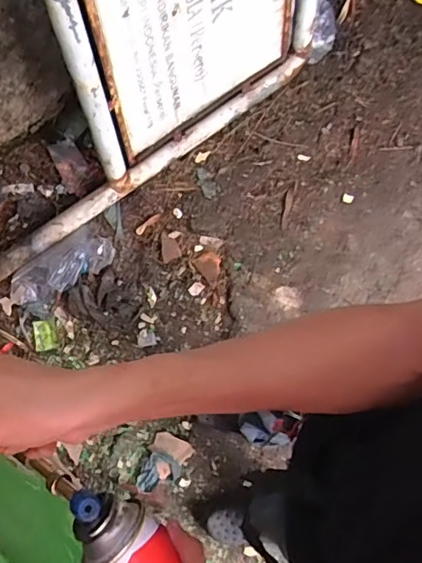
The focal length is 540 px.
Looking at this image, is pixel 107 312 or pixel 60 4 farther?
pixel 107 312

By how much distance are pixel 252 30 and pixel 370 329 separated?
1125 mm

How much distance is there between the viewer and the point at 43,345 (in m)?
1.349

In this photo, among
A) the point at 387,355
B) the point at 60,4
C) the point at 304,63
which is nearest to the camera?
the point at 387,355

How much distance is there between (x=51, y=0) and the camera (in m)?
0.899

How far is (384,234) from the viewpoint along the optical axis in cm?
151.8

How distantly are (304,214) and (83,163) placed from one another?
600 mm

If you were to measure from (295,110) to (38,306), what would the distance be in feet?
2.868

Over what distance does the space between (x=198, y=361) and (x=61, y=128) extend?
3.905ft

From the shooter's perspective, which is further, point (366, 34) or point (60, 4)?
point (366, 34)

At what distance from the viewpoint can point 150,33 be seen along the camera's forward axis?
1.134 m

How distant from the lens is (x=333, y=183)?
1.514 metres

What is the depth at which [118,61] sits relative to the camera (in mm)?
1118

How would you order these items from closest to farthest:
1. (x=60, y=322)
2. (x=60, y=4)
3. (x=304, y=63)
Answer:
(x=60, y=4)
(x=60, y=322)
(x=304, y=63)

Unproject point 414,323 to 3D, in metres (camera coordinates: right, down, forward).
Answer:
(0.134, 0.030, 0.386)

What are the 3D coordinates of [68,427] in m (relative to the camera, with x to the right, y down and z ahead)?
(-0.092, 0.094, 0.331)

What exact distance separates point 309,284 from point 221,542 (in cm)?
67.6

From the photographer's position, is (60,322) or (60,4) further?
(60,322)

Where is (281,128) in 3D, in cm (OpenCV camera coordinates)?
(18.2, -41.1, 151.7)

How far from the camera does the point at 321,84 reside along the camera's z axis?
1.558 m

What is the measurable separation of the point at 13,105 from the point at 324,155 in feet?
2.699

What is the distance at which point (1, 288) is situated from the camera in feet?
4.335

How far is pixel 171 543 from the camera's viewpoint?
41.7 cm
